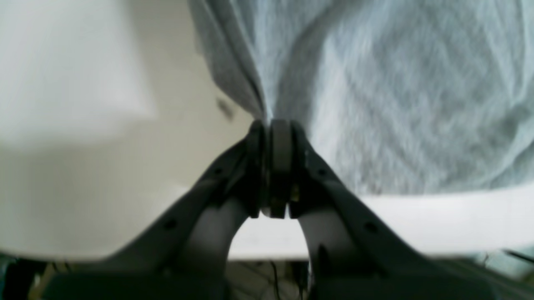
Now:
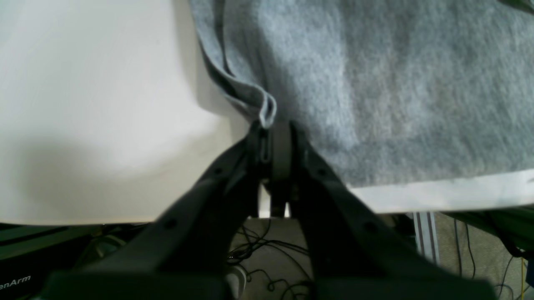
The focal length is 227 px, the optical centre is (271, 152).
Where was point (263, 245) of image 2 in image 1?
hidden
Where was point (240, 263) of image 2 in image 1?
hidden
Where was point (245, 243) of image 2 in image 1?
hidden
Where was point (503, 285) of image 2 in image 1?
hidden
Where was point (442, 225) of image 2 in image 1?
hidden
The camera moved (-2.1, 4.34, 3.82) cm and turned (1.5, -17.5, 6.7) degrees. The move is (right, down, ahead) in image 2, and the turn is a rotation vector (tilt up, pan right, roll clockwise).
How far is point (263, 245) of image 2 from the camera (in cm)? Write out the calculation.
In image 1: hidden, so can't triangulate
Depth ≈ 90.5 cm
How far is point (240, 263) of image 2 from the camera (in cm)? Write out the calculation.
In image 1: hidden, so can't triangulate
Depth ≈ 92.5 cm
